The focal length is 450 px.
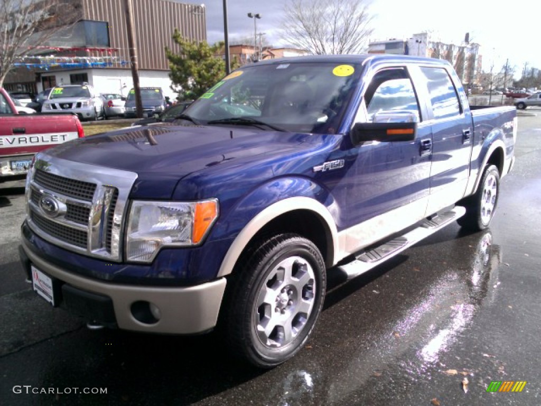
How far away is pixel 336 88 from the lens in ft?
11.1

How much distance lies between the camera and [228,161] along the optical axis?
2.49m

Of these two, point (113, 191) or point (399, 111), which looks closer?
point (113, 191)

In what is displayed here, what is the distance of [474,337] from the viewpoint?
3.21 metres

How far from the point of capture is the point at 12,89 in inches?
1900

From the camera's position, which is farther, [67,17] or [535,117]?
[535,117]

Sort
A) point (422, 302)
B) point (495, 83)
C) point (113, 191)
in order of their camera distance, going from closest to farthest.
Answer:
point (113, 191) < point (422, 302) < point (495, 83)

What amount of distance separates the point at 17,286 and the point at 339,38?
1983 cm

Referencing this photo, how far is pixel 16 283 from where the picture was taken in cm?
392

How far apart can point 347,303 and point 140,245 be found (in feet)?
6.59

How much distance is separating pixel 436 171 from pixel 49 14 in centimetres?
1847

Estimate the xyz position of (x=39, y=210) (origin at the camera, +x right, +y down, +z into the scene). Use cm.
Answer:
(-140, 4, 274)

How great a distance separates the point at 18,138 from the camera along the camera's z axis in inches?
248

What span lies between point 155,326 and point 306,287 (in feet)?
3.35

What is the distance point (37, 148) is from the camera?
6.47 m

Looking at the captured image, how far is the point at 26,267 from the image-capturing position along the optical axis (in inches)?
112

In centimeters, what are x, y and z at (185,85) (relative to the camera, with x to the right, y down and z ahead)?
(-360, -497, 1920)

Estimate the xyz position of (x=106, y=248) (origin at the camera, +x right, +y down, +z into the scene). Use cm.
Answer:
(-85, 23, 235)

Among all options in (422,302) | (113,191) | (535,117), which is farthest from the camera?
(535,117)

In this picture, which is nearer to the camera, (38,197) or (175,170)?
(175,170)

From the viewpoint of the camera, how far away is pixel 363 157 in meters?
3.21

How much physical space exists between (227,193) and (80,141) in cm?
137

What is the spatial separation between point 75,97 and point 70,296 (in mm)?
19646
